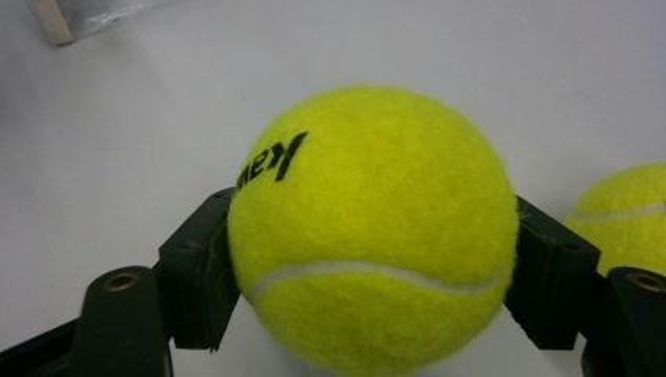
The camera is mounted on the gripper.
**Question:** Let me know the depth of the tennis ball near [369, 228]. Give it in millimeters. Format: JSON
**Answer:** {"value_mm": 56}

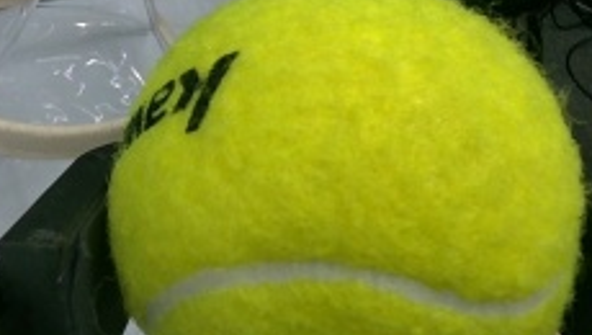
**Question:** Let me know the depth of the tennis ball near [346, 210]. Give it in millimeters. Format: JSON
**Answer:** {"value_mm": 57}

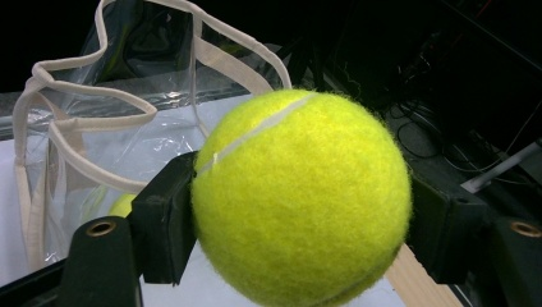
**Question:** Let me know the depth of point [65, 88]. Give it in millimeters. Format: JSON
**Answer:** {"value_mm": 226}

